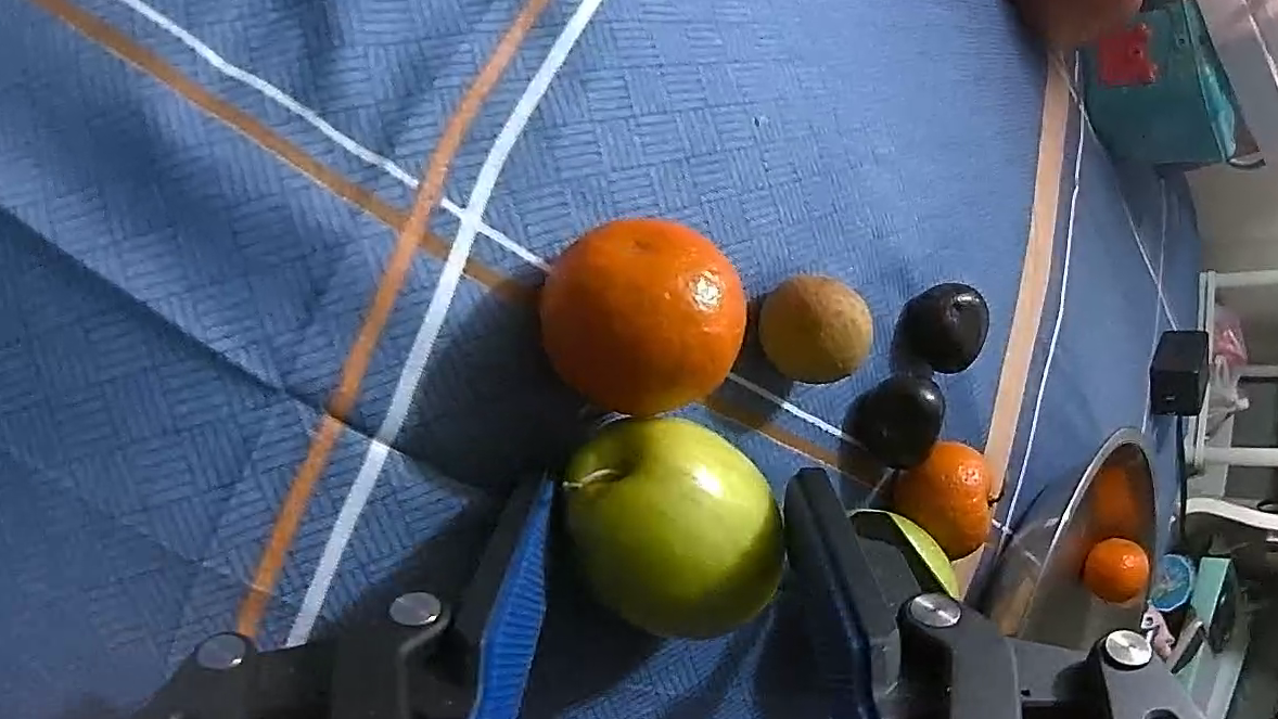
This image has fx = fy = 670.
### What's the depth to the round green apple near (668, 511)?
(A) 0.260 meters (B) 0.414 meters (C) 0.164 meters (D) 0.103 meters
D

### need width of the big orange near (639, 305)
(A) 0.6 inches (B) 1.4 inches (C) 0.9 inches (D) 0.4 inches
B

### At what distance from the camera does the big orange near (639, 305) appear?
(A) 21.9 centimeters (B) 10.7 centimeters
B

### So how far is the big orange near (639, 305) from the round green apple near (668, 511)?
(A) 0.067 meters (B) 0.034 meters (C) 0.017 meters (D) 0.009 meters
B

